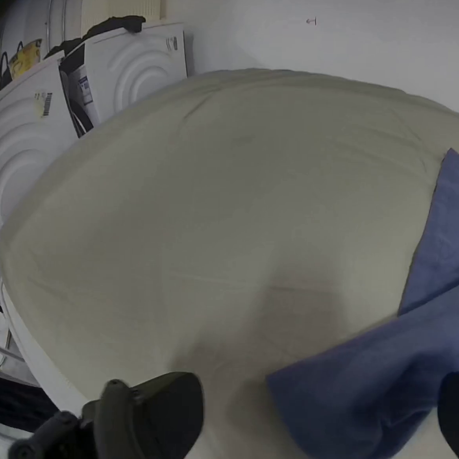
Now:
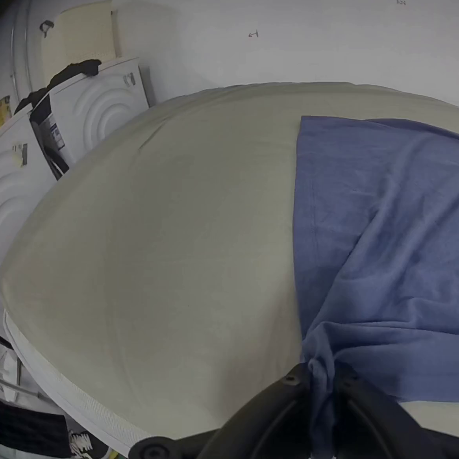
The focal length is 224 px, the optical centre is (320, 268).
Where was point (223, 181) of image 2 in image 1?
[324, 184]
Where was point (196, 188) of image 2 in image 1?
[286, 185]
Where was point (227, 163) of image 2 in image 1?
[320, 160]
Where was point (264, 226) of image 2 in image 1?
[401, 264]
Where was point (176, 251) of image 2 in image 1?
[281, 280]
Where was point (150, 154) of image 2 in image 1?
[200, 126]
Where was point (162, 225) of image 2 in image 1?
[244, 230]
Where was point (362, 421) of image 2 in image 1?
on the gripper
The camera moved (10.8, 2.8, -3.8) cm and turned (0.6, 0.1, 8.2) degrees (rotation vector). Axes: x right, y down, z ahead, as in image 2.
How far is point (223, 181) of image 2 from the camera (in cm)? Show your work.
Same point in image 1: (324, 184)
Lens distortion: too large to triangulate
Depth by eye ≈ 23.8 cm
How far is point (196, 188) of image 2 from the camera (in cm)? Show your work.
Same point in image 1: (286, 185)
Lens distortion: too large to triangulate
Depth by eye ≈ 23.2 cm
